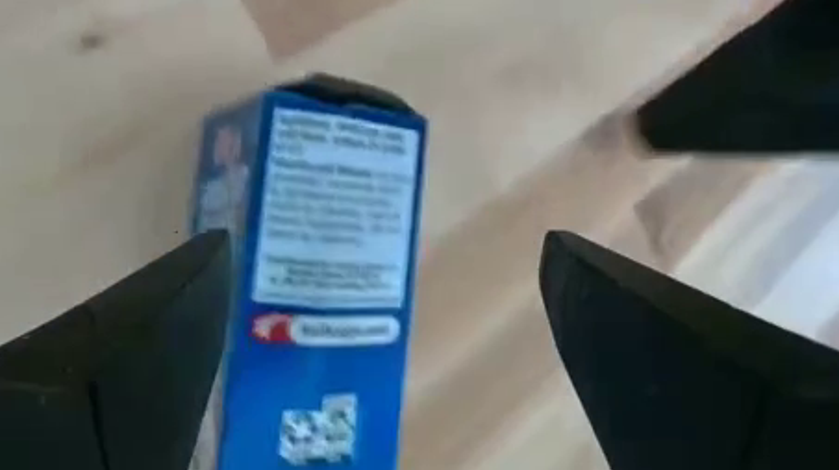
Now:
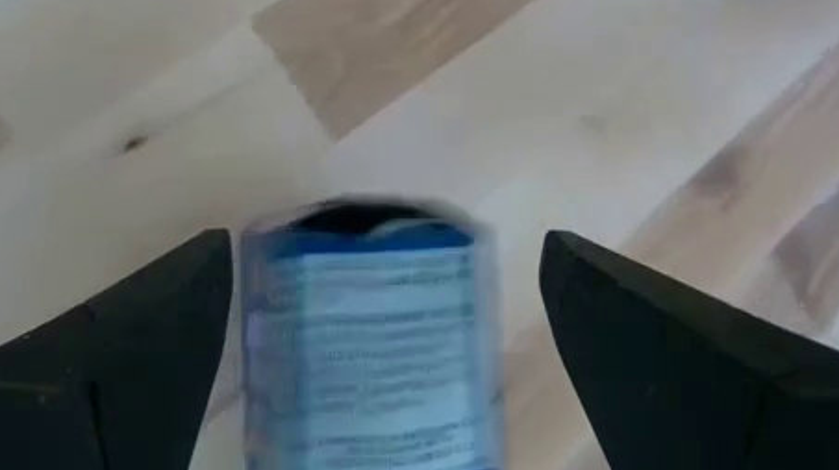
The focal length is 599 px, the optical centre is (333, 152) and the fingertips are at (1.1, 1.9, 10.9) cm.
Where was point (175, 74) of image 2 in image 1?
out of view
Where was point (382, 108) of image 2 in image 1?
[322, 36]
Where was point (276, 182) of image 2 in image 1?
[227, 84]
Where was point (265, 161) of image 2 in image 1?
[215, 70]
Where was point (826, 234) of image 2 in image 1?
[682, 193]
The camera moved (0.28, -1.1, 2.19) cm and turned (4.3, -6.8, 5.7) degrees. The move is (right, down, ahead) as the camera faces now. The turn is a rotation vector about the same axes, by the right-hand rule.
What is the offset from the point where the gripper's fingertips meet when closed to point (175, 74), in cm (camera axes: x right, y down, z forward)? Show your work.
Same point in image 1: out of view, so can't triangulate
Depth ≈ 17.4 cm
Right of the camera = (x - centre x) × depth / focal length = (175 - 333) × 17.4 / 599 = -4.6 cm
Down from the camera = (y - centre y) × depth / focal length = (74 - 152) × 17.4 / 599 = -2.3 cm
From the fingertips = (right, down, depth) - fingertips = (-4.6, -2.3, 17.4) - (1.1, 1.9, 10.9) = (-5.7, -4.2, 6.5) cm
Between the fingers? no
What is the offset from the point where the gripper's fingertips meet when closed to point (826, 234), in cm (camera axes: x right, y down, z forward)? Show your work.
Same point in image 1: (682, 193)
Lens distortion: small, but there's too little parallax to triangulate reliably
Depth ≈ 23.2 cm
Right of the camera ≈ 19.4 cm
Down from the camera ≈ 3.2 cm
From the fingertips = (right, down, depth) - fingertips = (19.4, 3.2, 23.2) - (1.1, 1.9, 10.9) = (18.3, 1.3, 12.3) cm
Between the fingers? no
